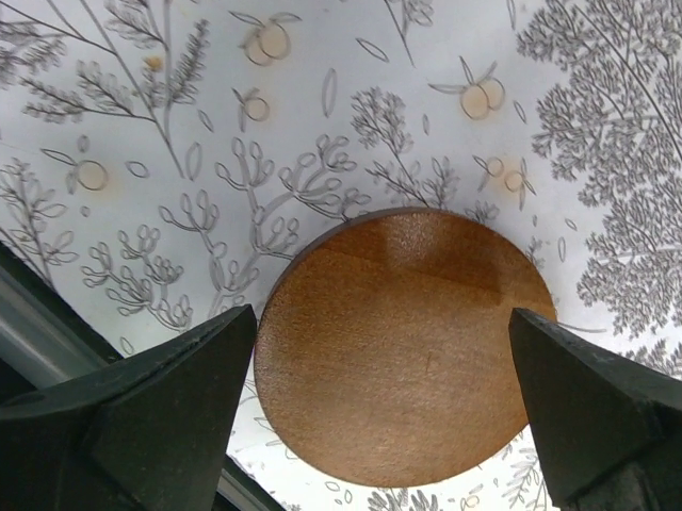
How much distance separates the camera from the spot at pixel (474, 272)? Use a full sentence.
Looking through the camera, the spot at pixel (474, 272) is about 148mm away.
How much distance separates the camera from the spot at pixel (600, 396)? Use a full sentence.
Looking through the camera, the spot at pixel (600, 396) is about 82mm away.
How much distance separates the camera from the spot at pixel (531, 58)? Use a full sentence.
Looking through the camera, the spot at pixel (531, 58) is about 143mm away.
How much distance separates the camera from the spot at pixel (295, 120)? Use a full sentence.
Looking through the camera, the spot at pixel (295, 120) is about 146mm away.
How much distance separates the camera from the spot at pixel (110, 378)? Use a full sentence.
Looking through the camera, the spot at pixel (110, 378) is about 91mm away.
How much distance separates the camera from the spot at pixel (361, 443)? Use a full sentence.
Looking through the camera, the spot at pixel (361, 443) is about 164mm away.
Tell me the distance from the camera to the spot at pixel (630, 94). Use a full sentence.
The distance from the camera to the spot at pixel (630, 94) is 147mm.
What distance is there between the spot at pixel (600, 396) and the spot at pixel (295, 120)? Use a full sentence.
A string stretched from the spot at pixel (600, 396) to the spot at pixel (295, 120) would measure 113mm.
